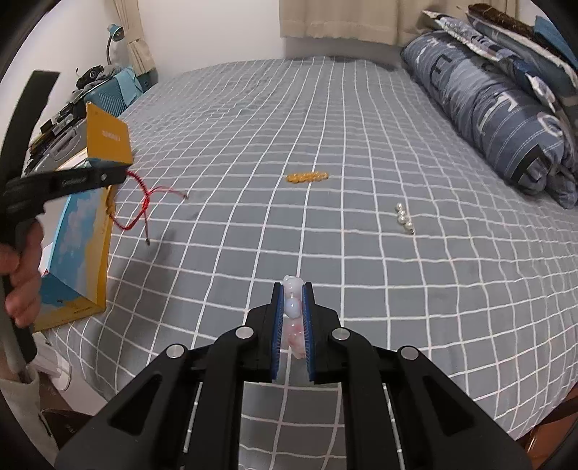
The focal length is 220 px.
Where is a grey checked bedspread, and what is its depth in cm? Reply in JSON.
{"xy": [480, 291], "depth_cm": 20.4}
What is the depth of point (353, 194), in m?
0.32
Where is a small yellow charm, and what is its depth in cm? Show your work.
Pixel: (306, 176)
Opposite edges: (286, 179), (328, 175)
Size in the image = √((328 − 286)² + (179 − 175)²) = 42 px
True size ≈ 6.8 cm
Distance from the camera = focal length × true size / size in the image = 220 × 6.8 / 42 = 35.6 cm
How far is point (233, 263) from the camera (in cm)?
25.4
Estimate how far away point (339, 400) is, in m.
0.16
